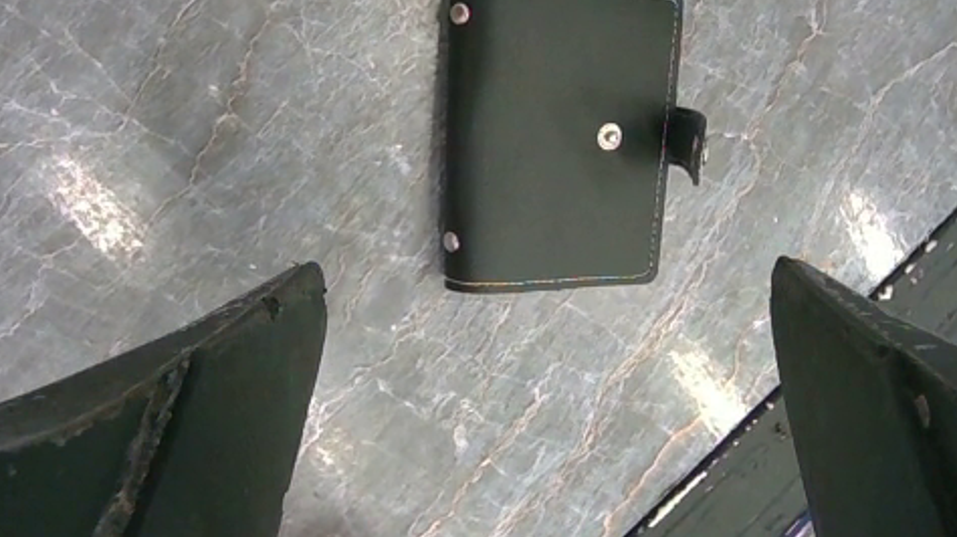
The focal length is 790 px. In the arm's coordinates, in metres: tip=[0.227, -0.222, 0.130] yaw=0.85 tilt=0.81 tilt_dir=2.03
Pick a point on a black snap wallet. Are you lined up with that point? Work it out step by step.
Black snap wallet: at (570, 128)
Where the gripper would land if it went straight down: (411, 195)
Offset right in the image ≈ 0.050 m
Offset up in the image ≈ 0.022 m
Image right, in the arm's axes = (cos(yaw), sin(yaw)) = (cos(0.85), sin(0.85)) = (0.660, 0.751)
Image up, in the arm's axes = (-sin(yaw), cos(yaw)) = (-0.751, 0.660)
Move = offset right · image right + offset up · image up = 0.050 · (0.660, 0.751) + 0.022 · (-0.751, 0.660) = (0.016, 0.052) m
Target = tip + move = (0.227, -0.222) + (0.016, 0.052) = (0.243, -0.170) m
Length of the move = √(0.016² + 0.052²) = 0.054 m
Lined up (within 0.02 m)? 0.054 ≥ 0.02, so no
